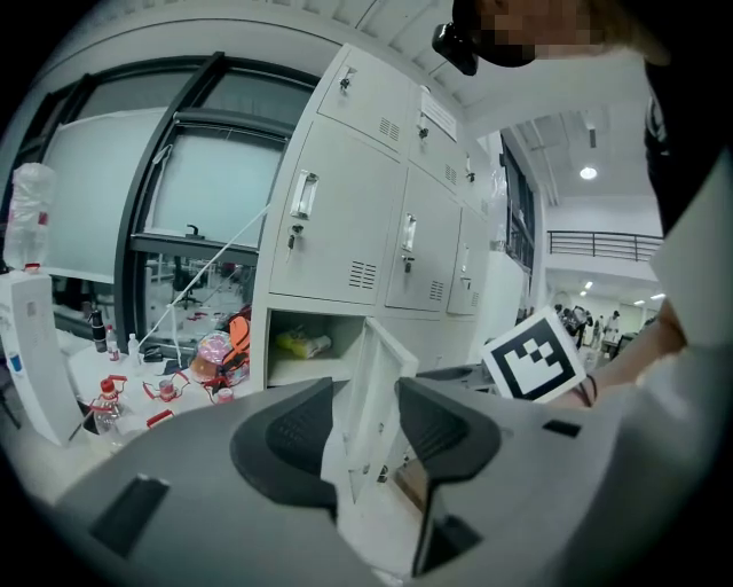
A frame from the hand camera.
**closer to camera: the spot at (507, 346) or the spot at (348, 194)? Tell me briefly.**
the spot at (507, 346)

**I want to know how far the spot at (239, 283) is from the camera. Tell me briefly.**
Roughly 127.4 centimetres from the viewpoint.

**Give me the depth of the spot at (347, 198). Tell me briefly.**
It's roughly 37.7 centimetres from the lens.

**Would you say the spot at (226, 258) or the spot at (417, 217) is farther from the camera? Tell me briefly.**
The spot at (226, 258), I'd say.

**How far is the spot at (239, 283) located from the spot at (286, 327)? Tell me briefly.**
Just about 96.6 centimetres.

